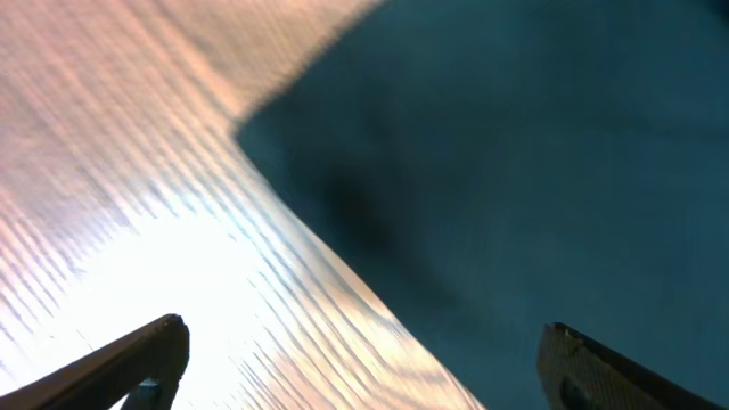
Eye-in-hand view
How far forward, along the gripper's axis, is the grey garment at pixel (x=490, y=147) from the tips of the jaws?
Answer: 0.099 metres.
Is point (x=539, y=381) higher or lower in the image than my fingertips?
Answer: Lower.
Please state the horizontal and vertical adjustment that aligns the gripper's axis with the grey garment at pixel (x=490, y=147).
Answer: Right: 0.059 metres; up: 0.020 metres.
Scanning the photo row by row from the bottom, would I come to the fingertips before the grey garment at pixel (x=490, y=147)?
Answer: Yes.
